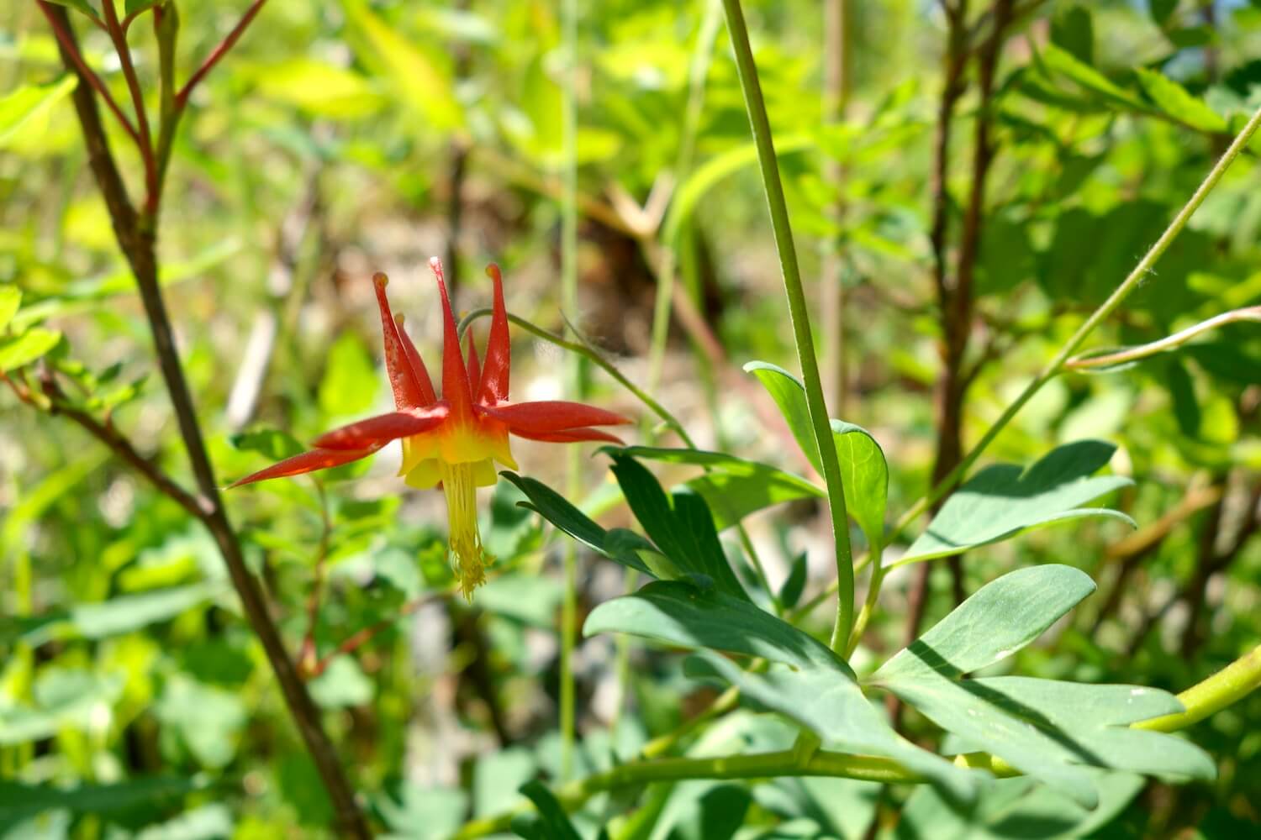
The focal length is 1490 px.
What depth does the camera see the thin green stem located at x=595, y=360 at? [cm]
15.8 cm, roughly.
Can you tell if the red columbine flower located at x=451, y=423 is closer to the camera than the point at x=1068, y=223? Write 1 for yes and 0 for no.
1
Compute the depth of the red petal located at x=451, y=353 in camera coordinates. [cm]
I'd estimate 16.4 cm.
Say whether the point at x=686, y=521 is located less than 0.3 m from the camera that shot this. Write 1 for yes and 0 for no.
1
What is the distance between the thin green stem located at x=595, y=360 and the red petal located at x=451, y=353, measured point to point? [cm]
I get 1.7 cm.
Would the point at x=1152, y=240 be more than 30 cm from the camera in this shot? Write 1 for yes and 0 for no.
0
